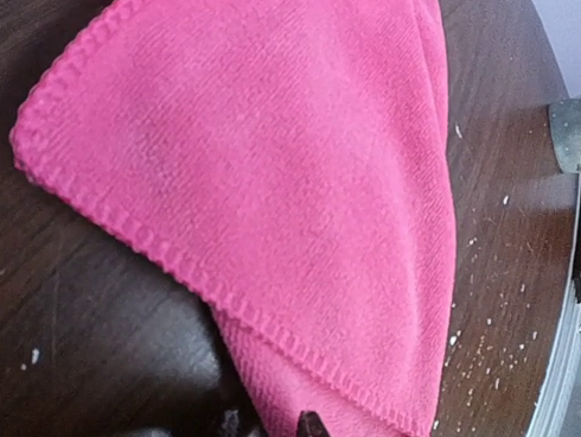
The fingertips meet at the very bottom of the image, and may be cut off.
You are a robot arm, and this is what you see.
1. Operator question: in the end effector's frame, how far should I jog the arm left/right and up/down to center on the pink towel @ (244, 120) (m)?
0.005 meters to the left and 0.070 meters up.
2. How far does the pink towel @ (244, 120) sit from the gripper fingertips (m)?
0.077 meters.
